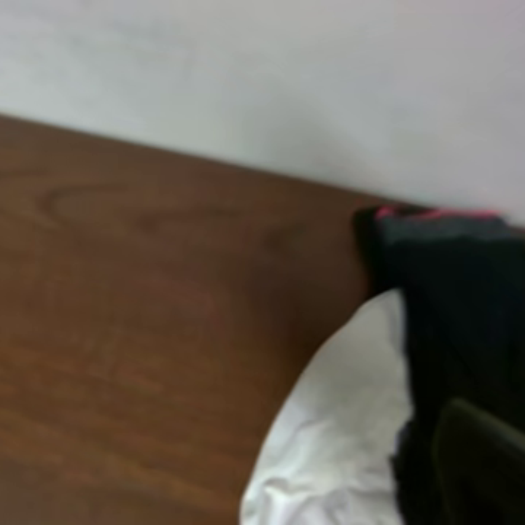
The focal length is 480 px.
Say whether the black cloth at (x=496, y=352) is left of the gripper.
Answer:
No
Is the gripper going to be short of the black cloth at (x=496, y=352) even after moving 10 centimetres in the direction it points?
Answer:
Yes
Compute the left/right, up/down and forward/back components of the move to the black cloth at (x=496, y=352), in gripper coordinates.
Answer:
Right by 23.9 centimetres, down by 15.7 centimetres, forward by 24.8 centimetres
